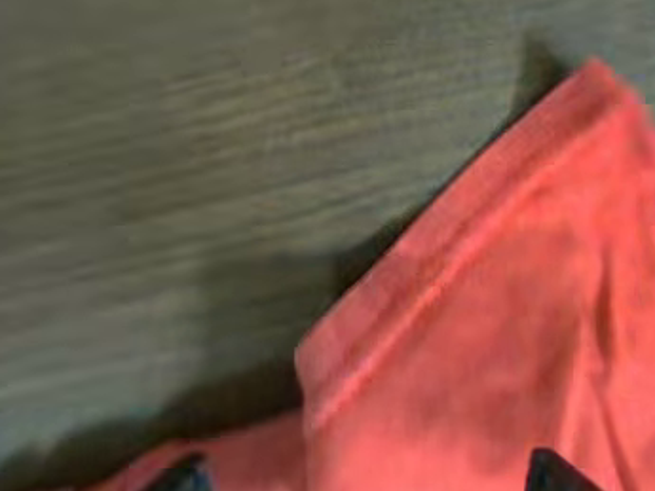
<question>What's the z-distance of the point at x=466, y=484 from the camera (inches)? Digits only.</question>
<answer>5.9</answer>
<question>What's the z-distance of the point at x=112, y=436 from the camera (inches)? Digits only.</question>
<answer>6.0</answer>
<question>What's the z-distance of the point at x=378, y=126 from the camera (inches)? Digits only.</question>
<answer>5.7</answer>
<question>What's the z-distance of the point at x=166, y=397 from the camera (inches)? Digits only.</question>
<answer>6.0</answer>
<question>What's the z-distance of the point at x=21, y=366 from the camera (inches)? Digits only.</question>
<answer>5.9</answer>
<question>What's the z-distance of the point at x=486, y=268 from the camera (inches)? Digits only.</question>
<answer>5.9</answer>
